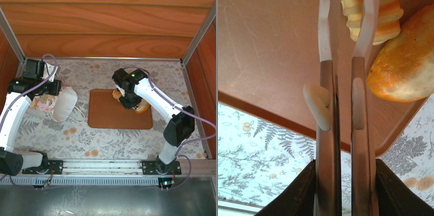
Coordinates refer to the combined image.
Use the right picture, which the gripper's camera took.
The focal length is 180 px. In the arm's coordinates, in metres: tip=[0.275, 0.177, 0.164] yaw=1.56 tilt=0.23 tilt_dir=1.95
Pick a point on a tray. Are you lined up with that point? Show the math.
Tray: at (256, 54)
Going straight down, the gripper lands at: (345, 168)
Offset right in the picture ≈ -0.071 m
Offset up in the picture ≈ 0.051 m
Picture right, in the arm's axes = (cos(yaw), sin(yaw)) = (cos(1.56), sin(1.56)) = (0.011, 1.000)
Picture up, in the arm's axes = (-sin(yaw), cos(yaw)) = (-1.000, 0.011)
Move = offset right * picture right + offset up * picture up = -0.071 * (0.011, 1.000) + 0.051 * (-1.000, 0.011) = (-0.052, -0.070) m
Goal = tip + move = (0.275, 0.177) + (-0.052, -0.070) = (0.223, 0.107) m
Length of the move = sqrt((-0.052)^2 + (-0.070)^2) = 0.087 m
Lined up (within 0.02 m)? 0.087 >= 0.02, so no
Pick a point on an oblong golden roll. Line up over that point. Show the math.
Oblong golden roll: at (426, 50)
Going straight down, the gripper lands at: (345, 168)
Offset right in the picture ≈ 0.105 m
Offset up in the picture ≈ 0.054 m
Picture right, in the arm's axes = (cos(yaw), sin(yaw)) = (cos(1.56), sin(1.56)) = (0.011, 1.000)
Picture up, in the arm's axes = (-sin(yaw), cos(yaw)) = (-1.000, 0.011)
Move = offset right * picture right + offset up * picture up = 0.105 * (0.011, 1.000) + 0.054 * (-1.000, 0.011) = (-0.053, 0.106) m
Goal = tip + move = (0.275, 0.177) + (-0.053, 0.106) = (0.222, 0.283) m
Length of the move = sqrt((-0.053)^2 + 0.106^2) = 0.119 m
Lined up already (within 0.02 m)? 0.119 >= 0.02, so no
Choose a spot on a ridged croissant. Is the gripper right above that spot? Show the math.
Ridged croissant: at (391, 23)
Going straight down, the gripper lands at: (345, 168)
Offset right in the picture ≈ 0.079 m
Offset up in the picture ≈ 0.081 m
Picture right, in the arm's axes = (cos(yaw), sin(yaw)) = (cos(1.56), sin(1.56)) = (0.011, 1.000)
Picture up, in the arm's axes = (-sin(yaw), cos(yaw)) = (-1.000, 0.011)
Move = offset right * picture right + offset up * picture up = 0.079 * (0.011, 1.000) + 0.081 * (-1.000, 0.011) = (-0.080, 0.080) m
Goal = tip + move = (0.275, 0.177) + (-0.080, 0.080) = (0.195, 0.257) m
Length of the move = sqrt((-0.080)^2 + 0.080^2) = 0.113 m
Lined up (within 0.02 m)? 0.113 >= 0.02, so no
